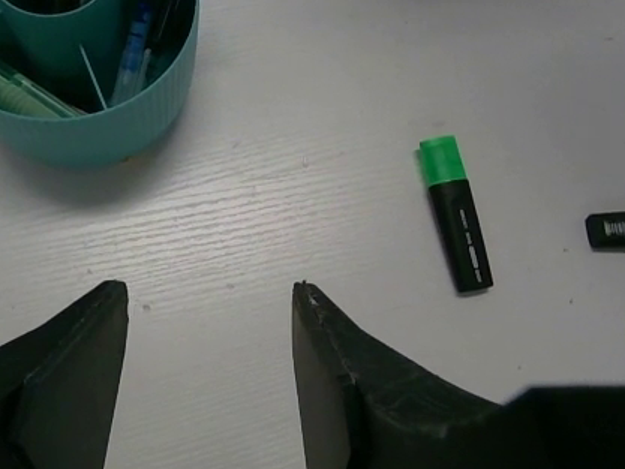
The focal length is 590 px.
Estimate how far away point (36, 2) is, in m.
0.295
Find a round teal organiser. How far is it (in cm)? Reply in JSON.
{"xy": [68, 50], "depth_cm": 30.6}
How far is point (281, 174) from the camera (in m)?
0.397
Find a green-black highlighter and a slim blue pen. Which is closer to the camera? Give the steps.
Green-black highlighter: at (441, 162), depth ≈ 39.2 cm
Slim blue pen: at (128, 75), depth ≈ 32.8 cm
Depths: 32.8 < 39.2
Answer: slim blue pen
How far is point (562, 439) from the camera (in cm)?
3.3
